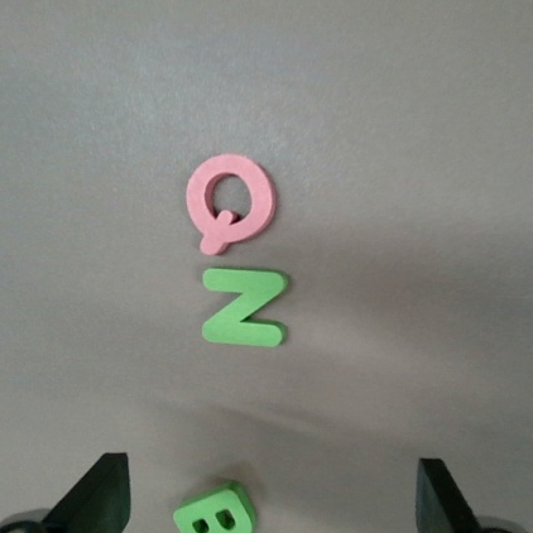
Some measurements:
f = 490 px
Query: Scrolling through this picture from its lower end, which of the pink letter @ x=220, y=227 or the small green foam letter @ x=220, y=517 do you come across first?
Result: The small green foam letter.
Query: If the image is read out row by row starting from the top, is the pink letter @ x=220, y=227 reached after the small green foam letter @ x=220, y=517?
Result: No.
